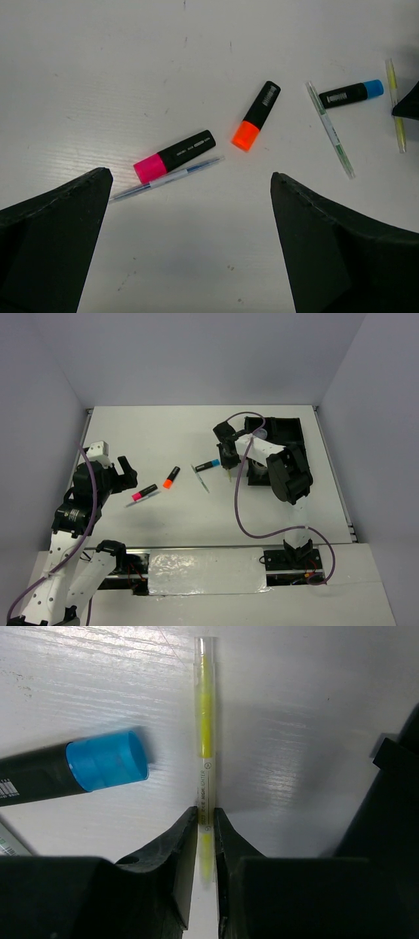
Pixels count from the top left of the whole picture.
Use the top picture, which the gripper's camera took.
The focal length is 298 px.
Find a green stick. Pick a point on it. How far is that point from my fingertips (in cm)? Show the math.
Where the fingertips would meet: at (189, 177), depth ≈ 14.9 cm
Green stick: at (330, 130), depth ≈ 42.7 cm
Forward = object depth − fingertip depth = 42.7 − 14.9 = 27.8 cm
Right of the fingertips ≈ 19.4 cm
Down from the fingertips ≈ -3.7 cm
Total distance = √(forward² + right² + down²) = √(27.8² + 19.4² + (-3.7)²) = 34.1 cm
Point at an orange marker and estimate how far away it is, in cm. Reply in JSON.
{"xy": [257, 116], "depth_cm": 39.0}
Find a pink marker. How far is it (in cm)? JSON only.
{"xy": [174, 156], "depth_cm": 35.8}
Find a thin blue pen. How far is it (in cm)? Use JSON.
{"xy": [167, 180], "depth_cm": 36.1}
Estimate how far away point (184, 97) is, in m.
0.39
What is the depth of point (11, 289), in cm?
7.4
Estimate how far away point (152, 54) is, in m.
0.39
